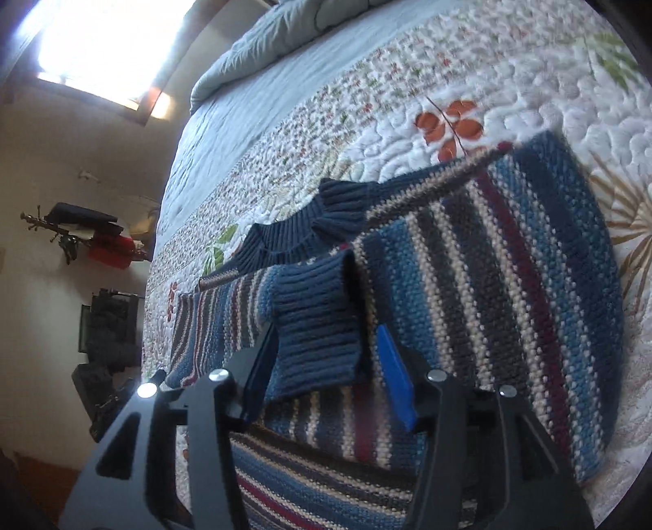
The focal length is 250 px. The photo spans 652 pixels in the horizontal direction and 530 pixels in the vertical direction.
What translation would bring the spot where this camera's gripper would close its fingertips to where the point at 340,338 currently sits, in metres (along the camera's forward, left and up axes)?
(0.025, -0.007, -0.008)

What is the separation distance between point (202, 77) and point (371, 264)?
3.841 ft

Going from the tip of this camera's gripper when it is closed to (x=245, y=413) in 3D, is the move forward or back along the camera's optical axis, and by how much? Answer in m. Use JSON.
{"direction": "back", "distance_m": 0.062}

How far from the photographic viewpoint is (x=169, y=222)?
76.5cm

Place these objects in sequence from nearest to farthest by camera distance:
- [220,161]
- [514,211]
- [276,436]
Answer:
[514,211], [276,436], [220,161]

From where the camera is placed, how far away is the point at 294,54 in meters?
0.462

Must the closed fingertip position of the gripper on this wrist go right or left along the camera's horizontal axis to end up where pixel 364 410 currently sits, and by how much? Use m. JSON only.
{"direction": "right", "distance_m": 0.020}

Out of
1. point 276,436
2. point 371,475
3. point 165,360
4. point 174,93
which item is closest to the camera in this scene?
point 371,475

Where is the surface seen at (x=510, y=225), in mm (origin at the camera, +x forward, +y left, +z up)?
(98, -90, 21)

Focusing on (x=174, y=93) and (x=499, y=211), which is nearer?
(x=499, y=211)

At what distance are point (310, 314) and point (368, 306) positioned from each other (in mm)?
40

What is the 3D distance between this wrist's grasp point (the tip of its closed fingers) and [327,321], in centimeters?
3.1

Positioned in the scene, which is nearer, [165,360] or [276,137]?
[276,137]

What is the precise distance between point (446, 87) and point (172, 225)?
840mm

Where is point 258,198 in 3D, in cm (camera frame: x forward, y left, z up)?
(33.9, 9.8, 9.8)

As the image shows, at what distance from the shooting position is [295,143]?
309 mm

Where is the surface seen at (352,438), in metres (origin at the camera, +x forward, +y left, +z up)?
(0.125, -0.015, -0.103)

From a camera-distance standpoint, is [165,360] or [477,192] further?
[165,360]

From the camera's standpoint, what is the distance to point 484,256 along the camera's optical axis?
110mm

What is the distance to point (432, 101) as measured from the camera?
0.170 meters

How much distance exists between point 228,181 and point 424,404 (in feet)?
1.678

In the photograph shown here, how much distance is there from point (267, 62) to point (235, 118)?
0.204 m

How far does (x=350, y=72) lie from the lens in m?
0.272

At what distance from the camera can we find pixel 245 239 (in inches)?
11.98

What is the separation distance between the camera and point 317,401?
0.502ft

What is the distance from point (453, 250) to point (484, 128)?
103mm

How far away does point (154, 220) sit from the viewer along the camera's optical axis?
210.8cm
